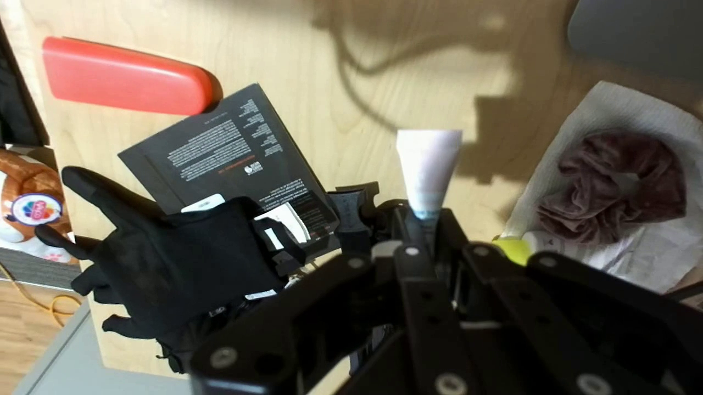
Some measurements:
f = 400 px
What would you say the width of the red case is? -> 41 millimetres
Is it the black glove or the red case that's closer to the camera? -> The red case
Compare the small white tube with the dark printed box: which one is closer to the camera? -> The small white tube
